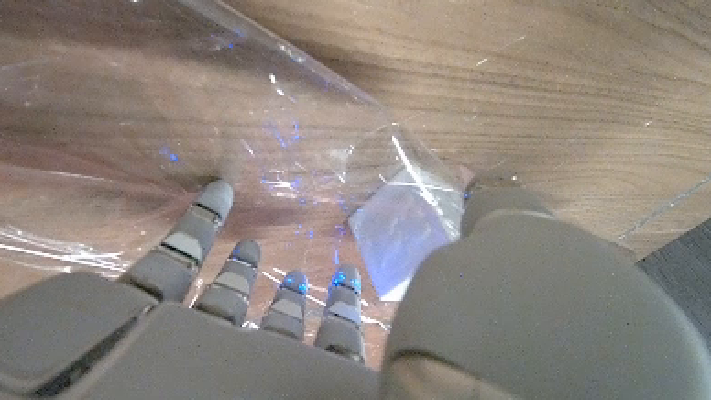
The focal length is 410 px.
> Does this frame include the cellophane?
Yes.
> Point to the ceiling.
Not visible.
